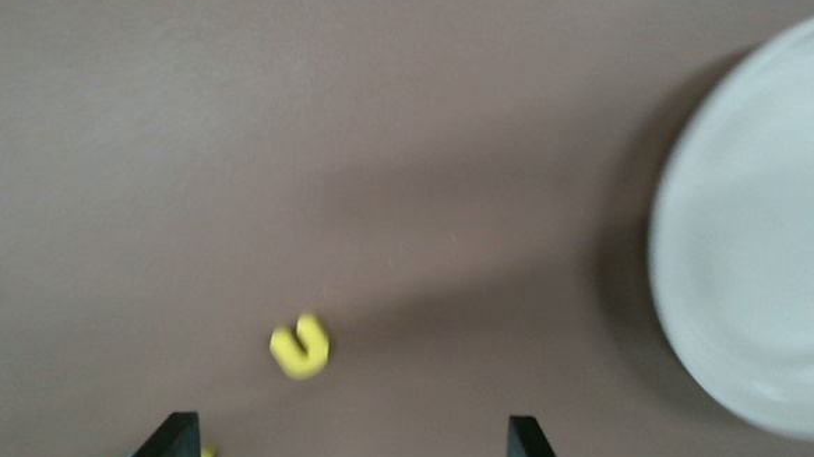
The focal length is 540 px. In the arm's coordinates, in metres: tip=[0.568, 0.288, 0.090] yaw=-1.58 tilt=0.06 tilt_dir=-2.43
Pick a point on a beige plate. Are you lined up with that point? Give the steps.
Beige plate: at (754, 245)
Spot straight below the gripper: (362, 322)
Offset right in the picture ≈ 0.190 m
Offset up in the picture ≈ 0.036 m
Picture right, in the arm's axes = (cos(yaw), sin(yaw)) = (cos(-1.58), sin(-1.58)) = (-0.009, -1.000)
Picture up, in the arm's axes = (-sin(yaw), cos(yaw)) = (1.000, -0.009)
Move = offset right × picture right + offset up × picture up = 0.190 × (-0.009, -1.000) + 0.036 × (1.000, -0.009) = (0.034, -0.190) m
Goal = tip + move = (0.568, 0.288) + (0.034, -0.190) = (0.602, 0.098) m
Length of the move = √(0.034² + (-0.190)²) = 0.193 m
Lined up (within 0.02 m)? 0.193 ≥ 0.02, so no
